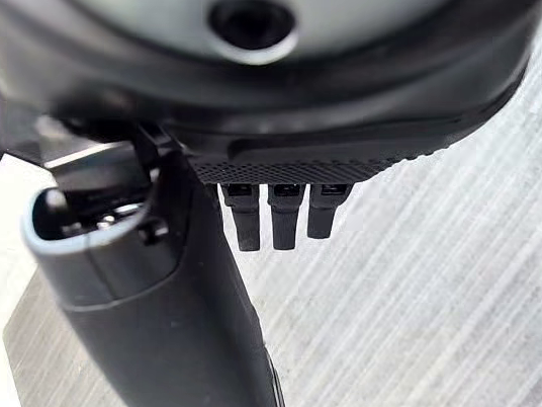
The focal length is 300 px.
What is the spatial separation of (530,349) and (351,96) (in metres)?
0.622

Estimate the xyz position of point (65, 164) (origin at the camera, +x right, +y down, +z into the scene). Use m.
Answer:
(-0.035, -0.007, 0.052)

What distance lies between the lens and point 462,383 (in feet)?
1.650

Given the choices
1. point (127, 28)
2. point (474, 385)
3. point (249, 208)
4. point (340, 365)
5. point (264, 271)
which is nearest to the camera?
point (127, 28)

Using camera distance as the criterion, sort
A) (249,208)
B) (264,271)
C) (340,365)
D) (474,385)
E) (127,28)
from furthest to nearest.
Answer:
(264,271) → (340,365) → (474,385) → (249,208) → (127,28)

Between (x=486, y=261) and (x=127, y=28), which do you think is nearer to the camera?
(x=127, y=28)

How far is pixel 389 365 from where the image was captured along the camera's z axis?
1.873 ft

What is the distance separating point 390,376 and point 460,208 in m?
0.343

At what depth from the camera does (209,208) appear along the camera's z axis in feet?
0.211

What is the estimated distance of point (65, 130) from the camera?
2.07 inches

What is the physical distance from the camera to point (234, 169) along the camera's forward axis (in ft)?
0.276

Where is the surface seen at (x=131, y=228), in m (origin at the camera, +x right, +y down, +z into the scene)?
(-0.022, 0.004, 0.048)

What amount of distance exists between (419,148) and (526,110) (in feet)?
2.159

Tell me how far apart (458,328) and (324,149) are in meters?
0.600

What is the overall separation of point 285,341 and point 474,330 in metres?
0.384

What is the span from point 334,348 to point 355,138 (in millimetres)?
669

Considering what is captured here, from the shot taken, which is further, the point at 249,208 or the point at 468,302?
the point at 468,302

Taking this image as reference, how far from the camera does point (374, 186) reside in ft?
2.231

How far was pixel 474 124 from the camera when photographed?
0.219ft

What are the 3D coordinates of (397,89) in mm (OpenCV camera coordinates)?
(22, -19, 55)

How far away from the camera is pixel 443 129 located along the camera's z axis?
6.6 cm

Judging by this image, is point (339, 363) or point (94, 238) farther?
point (339, 363)

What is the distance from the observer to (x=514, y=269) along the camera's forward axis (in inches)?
19.98
